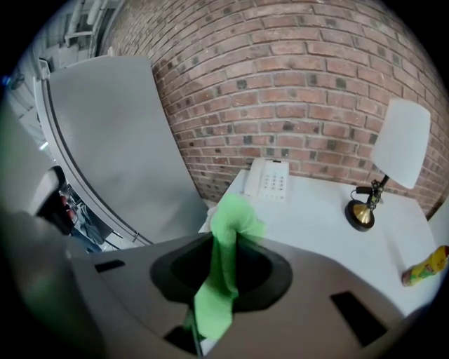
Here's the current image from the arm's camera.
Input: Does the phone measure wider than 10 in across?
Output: no
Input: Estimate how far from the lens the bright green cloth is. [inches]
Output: 3.8
